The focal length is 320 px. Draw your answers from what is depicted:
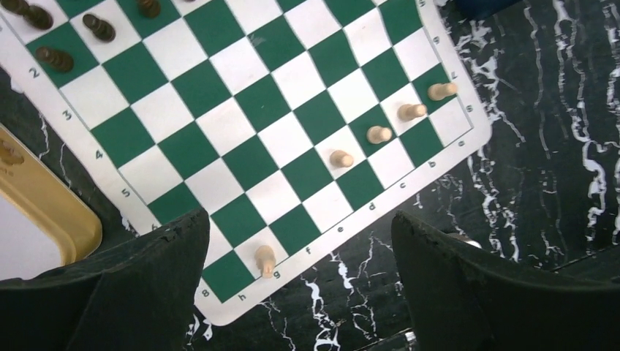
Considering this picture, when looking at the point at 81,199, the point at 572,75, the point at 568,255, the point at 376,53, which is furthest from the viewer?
the point at 568,255

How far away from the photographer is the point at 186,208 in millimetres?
271

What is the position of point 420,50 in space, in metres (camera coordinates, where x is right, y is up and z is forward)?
(0.109, 0.120, 0.294)

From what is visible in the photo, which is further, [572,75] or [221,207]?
[572,75]

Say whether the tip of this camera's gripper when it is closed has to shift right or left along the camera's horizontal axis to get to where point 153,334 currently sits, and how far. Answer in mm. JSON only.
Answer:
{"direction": "left", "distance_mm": 43}

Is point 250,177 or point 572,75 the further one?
point 572,75

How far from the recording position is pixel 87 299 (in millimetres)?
65

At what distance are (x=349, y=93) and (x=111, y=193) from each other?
8.65 inches

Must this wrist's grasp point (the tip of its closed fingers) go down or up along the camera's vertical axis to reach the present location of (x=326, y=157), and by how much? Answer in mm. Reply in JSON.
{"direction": "up", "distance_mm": 37}

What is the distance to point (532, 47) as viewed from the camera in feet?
1.05

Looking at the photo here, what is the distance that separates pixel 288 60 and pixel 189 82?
0.277ft

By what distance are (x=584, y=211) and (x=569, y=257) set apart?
5.6cm

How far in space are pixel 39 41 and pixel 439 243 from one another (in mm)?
304

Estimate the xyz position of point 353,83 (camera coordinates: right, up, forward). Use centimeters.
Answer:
(4.4, 8.6, 28.6)

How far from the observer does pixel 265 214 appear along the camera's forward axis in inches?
11.24

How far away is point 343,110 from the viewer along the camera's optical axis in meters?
0.29

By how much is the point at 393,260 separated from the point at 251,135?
0.19 meters

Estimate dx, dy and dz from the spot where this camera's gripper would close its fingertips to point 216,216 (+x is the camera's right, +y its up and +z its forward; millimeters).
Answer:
(-74, -16, 128)

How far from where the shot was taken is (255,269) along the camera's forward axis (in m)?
0.29

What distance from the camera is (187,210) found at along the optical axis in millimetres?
271

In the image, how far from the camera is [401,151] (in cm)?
30.4

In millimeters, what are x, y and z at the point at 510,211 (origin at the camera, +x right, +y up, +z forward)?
(224, -36, 339)

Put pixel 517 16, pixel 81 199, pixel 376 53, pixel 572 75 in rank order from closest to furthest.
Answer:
pixel 81 199 → pixel 376 53 → pixel 517 16 → pixel 572 75

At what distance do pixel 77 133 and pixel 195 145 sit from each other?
0.295 ft

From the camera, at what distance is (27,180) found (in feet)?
0.71

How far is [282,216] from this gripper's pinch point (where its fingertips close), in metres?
0.14

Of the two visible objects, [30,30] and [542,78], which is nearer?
[30,30]
